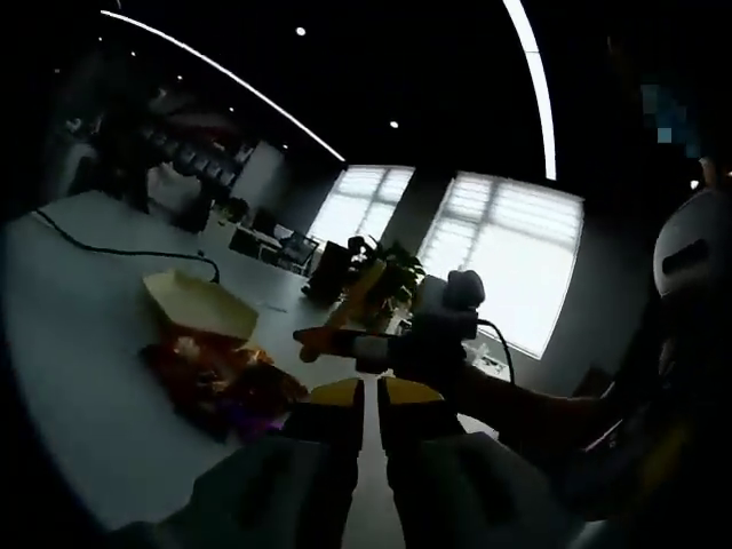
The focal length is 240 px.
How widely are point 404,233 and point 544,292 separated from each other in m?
1.81

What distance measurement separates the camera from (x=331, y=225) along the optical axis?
12.865 feet

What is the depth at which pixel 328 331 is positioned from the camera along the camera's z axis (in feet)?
0.73

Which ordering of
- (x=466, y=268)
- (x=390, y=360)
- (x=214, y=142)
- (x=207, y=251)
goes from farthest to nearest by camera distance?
(x=214, y=142), (x=466, y=268), (x=207, y=251), (x=390, y=360)

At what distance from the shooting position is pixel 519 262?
212.7cm

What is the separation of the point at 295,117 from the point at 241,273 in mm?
3391

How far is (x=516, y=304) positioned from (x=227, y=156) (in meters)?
5.23

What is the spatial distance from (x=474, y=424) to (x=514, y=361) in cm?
194.9

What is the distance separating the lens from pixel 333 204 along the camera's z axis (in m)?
4.08

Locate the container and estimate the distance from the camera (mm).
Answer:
(195, 304), 328 mm

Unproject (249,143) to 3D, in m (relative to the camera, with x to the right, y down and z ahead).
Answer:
(-2.518, -2.615, 3.937)

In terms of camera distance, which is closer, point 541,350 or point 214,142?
point 541,350

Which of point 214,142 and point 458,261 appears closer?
point 458,261

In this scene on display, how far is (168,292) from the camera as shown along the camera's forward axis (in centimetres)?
29.5

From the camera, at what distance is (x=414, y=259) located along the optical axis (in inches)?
39.70

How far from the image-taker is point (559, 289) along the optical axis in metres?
1.81

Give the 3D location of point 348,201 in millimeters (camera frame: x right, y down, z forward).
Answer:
(-415, -1160, 3876)

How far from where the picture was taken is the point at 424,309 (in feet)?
0.75
